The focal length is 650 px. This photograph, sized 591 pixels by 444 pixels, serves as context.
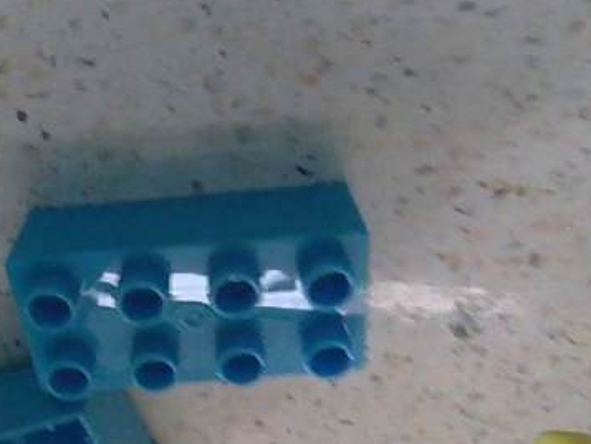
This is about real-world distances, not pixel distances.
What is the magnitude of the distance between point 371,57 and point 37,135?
0.06 meters

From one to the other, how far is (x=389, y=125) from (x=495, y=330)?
57 millimetres

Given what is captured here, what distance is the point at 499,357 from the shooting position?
15.4cm

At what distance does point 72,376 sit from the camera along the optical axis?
0.386 ft

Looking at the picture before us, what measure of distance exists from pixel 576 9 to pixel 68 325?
10.3 centimetres

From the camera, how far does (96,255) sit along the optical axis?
0.11 meters

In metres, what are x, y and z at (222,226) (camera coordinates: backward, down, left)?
(-0.115, 0.001, 0.013)

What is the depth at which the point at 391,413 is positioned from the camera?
160mm

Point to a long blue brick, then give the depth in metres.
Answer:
(189, 300), 0.114 metres

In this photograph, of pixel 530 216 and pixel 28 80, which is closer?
pixel 28 80

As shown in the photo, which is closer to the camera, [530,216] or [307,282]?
[307,282]

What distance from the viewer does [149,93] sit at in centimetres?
11.4

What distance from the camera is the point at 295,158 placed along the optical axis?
0.12 m

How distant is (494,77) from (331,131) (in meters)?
0.03

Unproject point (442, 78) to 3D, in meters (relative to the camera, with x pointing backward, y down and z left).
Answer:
(-0.120, -0.026, -0.026)

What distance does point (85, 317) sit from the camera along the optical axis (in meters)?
0.11

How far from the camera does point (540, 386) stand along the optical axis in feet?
0.53

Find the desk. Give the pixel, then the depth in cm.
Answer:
(480, 28), 11.7 cm
